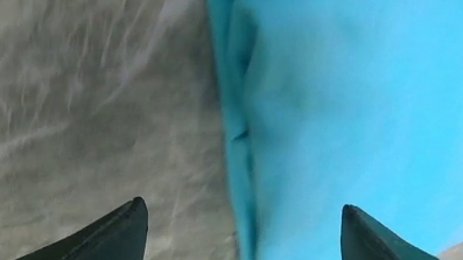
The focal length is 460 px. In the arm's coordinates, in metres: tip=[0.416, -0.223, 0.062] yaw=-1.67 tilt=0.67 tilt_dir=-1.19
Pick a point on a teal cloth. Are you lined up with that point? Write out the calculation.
Teal cloth: pixel (393, 22)
Going straight down, the gripper lands at: (176, 146)
Error right in the picture ~ 0.085 m
Error up in the picture ~ 0.044 m
Picture right, in the arm's axes = (cos(yaw), sin(yaw)) = (cos(-1.67), sin(-1.67)) = (-0.099, -0.995)
Picture up, in the arm's axes = (-sin(yaw), cos(yaw)) = (0.995, -0.099)
Move = error right * picture right + error up * picture up = 0.085 * (-0.099, -0.995) + 0.044 * (0.995, -0.099) = (0.035, -0.089) m
Target = tip + move = (0.416, -0.223) + (0.035, -0.089) = (0.451, -0.312) m
Length of the move = sqrt(0.035**2 + (-0.089)**2) = 0.096 m
Lined up (within 0.02 m)? 0.096 >= 0.02, so no
